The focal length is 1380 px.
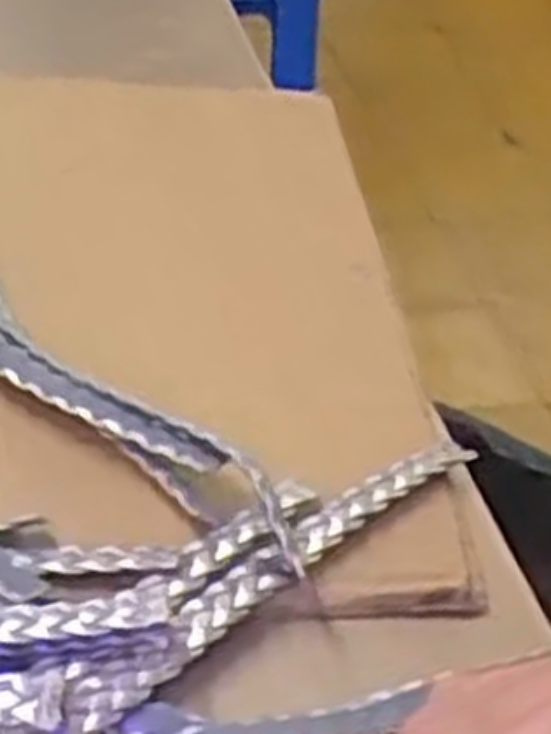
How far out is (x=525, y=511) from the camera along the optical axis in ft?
3.105

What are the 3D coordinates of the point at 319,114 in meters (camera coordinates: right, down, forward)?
(0.018, -0.105, 0.581)

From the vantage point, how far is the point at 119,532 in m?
0.372

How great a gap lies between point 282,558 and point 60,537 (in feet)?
0.195

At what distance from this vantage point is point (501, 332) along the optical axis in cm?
161.1

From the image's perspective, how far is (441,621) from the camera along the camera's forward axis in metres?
0.385

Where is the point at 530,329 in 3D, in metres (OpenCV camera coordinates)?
(0.293, -0.043, 1.631)

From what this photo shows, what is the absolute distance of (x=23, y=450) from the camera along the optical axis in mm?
398

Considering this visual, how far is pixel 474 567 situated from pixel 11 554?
0.426ft

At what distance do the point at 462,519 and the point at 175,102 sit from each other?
0.804 feet

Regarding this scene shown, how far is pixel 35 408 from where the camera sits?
0.406m

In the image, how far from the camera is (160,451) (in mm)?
384

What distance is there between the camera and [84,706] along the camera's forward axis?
0.328 metres

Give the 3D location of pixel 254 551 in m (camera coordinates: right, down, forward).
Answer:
(-0.006, 0.050, 0.373)

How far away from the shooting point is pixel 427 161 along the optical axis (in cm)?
185.4
